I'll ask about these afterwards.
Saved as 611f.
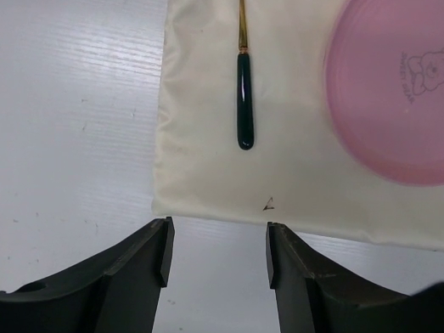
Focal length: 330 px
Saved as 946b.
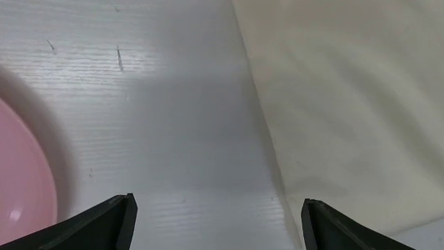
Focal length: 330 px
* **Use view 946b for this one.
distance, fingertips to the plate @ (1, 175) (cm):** 19.4
